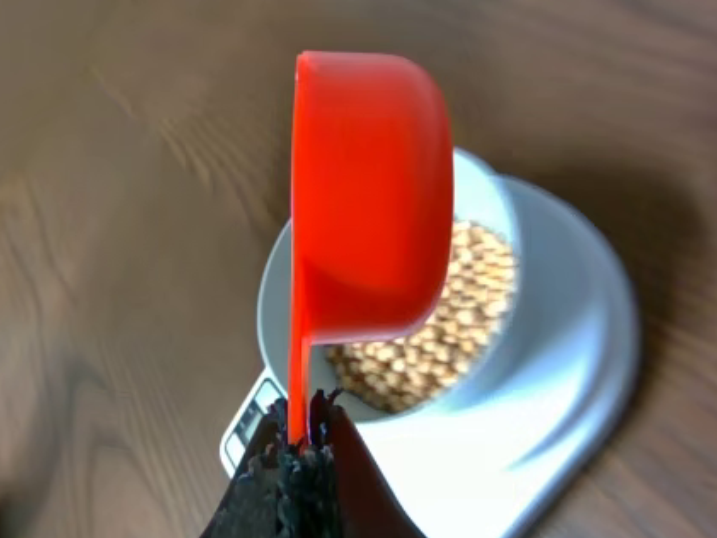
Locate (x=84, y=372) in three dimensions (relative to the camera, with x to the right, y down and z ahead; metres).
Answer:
(-0.253, 0.095, 0.483)

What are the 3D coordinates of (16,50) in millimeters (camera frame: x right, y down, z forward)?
(-505, -324, 750)

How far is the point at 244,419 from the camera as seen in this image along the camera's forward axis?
32.4 centimetres

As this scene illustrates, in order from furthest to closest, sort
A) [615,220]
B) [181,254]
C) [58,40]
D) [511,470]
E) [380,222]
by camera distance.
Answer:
[58,40], [181,254], [615,220], [511,470], [380,222]

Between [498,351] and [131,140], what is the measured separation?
546mm

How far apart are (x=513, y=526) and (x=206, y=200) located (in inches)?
13.87

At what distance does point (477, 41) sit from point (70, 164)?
1.861 ft

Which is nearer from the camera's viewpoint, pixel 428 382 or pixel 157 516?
pixel 428 382

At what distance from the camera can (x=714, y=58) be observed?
27.2cm

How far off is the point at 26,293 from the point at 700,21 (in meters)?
0.673

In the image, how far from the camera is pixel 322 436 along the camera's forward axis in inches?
3.29

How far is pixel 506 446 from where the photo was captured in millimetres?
219

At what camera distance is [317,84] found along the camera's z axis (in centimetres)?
10.0

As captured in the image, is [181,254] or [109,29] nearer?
[181,254]

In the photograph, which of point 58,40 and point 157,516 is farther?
point 58,40

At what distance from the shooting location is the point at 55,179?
70.5 cm

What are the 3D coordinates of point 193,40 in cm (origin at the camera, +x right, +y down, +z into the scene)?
(-19.2, -26.6, 61.6)

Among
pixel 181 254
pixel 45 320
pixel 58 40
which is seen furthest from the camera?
pixel 58 40

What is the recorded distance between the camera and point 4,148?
31.46 inches

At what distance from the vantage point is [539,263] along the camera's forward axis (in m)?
0.236

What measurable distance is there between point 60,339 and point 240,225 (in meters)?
0.257

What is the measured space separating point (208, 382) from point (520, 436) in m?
0.234

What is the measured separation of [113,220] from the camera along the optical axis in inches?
22.11
